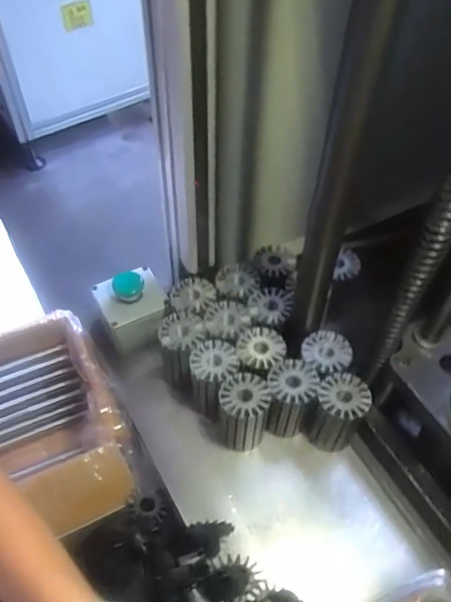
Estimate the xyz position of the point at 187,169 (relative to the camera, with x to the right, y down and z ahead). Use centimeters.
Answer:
(-4.2, -12.8, 57.4)

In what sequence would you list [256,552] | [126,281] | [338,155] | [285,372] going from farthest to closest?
[126,281], [285,372], [256,552], [338,155]

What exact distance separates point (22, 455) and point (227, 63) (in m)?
0.528

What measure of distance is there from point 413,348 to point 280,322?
142mm

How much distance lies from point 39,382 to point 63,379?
0.032m

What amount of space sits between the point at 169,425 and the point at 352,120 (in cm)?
36.0

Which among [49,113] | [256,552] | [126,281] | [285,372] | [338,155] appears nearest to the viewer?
[338,155]

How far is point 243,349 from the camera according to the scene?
573 millimetres

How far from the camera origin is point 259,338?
0.583 m

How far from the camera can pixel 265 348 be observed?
1.877 feet

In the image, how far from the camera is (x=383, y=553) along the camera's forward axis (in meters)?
0.499

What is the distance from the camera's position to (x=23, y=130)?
2486mm

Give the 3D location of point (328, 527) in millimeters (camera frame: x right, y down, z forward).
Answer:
(105, 237, 515)

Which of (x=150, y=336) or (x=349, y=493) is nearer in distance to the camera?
(x=349, y=493)

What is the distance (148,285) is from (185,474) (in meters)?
0.230

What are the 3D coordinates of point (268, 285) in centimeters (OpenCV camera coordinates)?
(4.8, -1.1, 63.2)

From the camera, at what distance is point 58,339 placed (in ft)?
2.237

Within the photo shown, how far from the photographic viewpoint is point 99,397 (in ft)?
1.963

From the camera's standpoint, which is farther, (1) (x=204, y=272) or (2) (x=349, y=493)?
(1) (x=204, y=272)

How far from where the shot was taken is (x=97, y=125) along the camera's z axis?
2473 mm

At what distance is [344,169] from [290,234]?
0.333 meters

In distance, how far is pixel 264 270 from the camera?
64.9cm

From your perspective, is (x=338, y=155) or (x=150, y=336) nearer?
(x=338, y=155)
